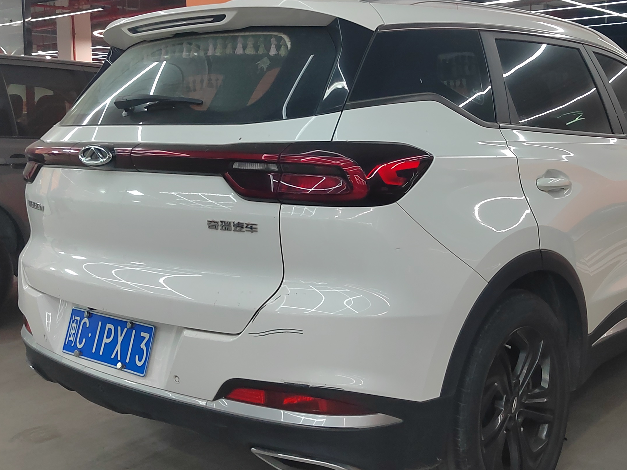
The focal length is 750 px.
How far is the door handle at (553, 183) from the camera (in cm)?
246.3
